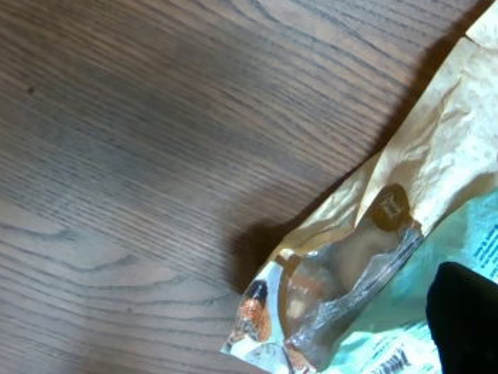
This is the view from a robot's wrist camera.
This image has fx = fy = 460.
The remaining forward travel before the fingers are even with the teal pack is 8.5cm.
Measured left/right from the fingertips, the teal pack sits 12.6cm to the right.
